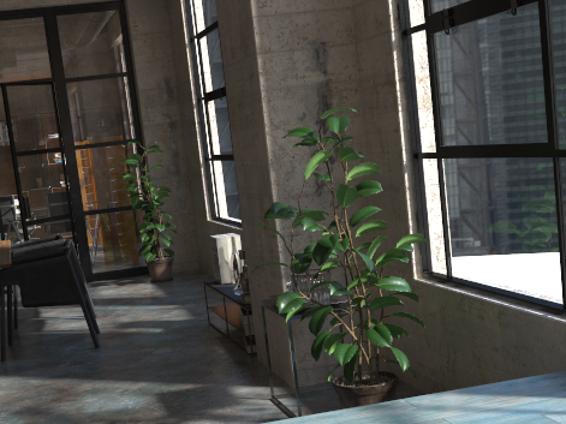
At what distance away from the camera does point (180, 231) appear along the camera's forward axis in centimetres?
1229

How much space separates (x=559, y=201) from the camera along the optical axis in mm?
4197

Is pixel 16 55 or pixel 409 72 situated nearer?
pixel 409 72

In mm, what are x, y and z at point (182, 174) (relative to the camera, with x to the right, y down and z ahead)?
(-1159, -422, 12266)

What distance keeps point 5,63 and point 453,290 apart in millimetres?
8107

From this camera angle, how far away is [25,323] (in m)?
9.68

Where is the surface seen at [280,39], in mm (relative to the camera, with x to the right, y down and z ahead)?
(-16, -950, 5999)

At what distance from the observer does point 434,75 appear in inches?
206

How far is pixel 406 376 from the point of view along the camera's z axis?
5.92 m

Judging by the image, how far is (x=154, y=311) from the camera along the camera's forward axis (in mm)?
9544

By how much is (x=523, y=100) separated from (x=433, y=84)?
2.96ft

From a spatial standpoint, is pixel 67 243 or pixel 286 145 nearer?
pixel 286 145

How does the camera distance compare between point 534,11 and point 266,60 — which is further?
point 266,60

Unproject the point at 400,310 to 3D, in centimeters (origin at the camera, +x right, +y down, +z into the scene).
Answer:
(65, 55, 590)

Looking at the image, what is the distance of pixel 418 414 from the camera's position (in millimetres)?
3654

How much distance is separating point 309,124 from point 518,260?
1832 millimetres

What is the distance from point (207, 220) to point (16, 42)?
2.98m

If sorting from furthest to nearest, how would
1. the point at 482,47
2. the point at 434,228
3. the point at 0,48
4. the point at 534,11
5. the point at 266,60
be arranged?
the point at 0,48
the point at 266,60
the point at 434,228
the point at 482,47
the point at 534,11

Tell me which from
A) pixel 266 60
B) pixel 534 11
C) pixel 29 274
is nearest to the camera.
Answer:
pixel 534 11

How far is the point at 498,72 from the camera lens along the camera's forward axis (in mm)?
4599

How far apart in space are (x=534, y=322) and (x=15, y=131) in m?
8.26

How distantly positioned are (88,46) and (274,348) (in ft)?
21.9

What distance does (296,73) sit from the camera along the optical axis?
6.03 metres
